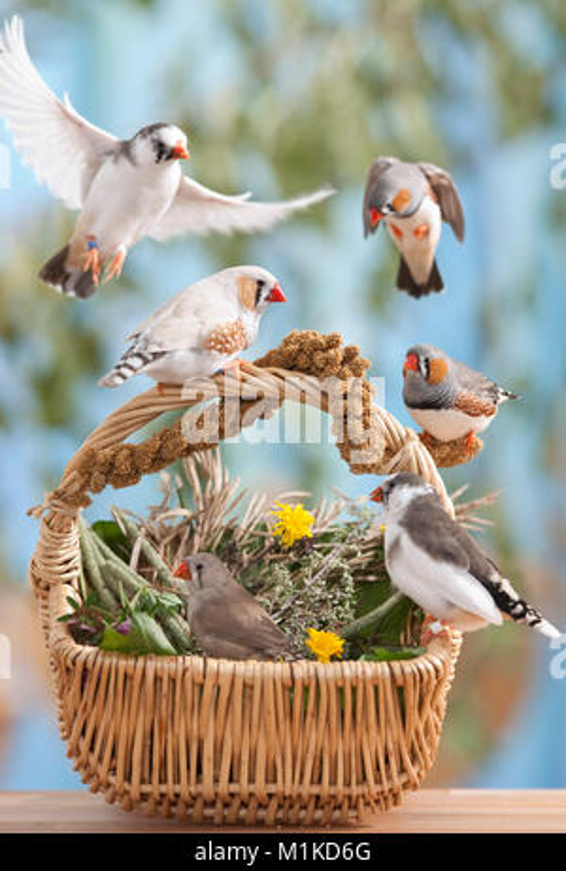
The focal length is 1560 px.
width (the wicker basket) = 21 cm.
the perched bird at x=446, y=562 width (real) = 4 cm.
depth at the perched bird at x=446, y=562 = 74 cm.
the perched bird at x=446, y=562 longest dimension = 11 cm.
